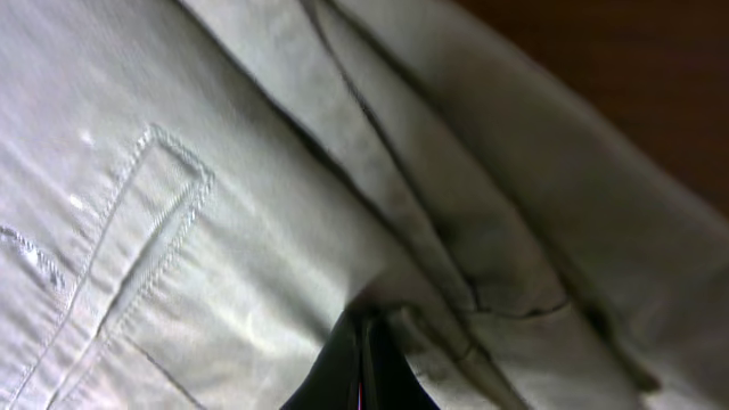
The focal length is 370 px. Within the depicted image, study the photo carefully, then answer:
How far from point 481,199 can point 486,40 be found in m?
0.032

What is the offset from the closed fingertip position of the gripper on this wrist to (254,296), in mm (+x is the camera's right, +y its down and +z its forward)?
(-28, -10, 4)

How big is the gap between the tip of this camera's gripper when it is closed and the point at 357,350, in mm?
20

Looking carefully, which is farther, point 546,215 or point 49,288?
point 49,288

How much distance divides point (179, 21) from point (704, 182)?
11.4 cm

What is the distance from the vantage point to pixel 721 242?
0.075 metres

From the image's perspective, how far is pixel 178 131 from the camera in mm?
87

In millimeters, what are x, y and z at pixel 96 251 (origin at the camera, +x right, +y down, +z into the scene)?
(-74, 13, 103)

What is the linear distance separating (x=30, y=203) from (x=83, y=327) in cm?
4.1

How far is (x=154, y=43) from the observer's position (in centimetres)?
8.2

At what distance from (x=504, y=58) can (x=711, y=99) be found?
0.124ft

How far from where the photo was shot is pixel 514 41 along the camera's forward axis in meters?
0.071

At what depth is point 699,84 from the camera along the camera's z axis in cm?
6.7

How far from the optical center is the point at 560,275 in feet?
0.276

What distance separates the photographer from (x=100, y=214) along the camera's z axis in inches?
3.89

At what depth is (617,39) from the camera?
6.7 centimetres

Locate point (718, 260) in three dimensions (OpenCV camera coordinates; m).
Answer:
(0.075, 0.012, 0.077)

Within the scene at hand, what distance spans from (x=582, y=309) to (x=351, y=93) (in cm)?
7.3

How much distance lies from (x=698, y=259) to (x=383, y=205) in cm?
6.8

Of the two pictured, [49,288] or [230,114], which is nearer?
[230,114]

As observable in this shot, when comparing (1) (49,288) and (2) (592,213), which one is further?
(1) (49,288)

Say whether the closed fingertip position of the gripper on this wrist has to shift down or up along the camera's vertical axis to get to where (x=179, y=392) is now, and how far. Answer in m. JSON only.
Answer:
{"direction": "down", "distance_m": 0.026}

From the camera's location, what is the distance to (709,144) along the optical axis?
70 mm

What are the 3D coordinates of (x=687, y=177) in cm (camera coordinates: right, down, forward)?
(6.5, -0.5, 7.3)

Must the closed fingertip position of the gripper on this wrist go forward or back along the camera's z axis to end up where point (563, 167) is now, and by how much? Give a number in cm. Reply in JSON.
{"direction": "back", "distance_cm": 1.8}
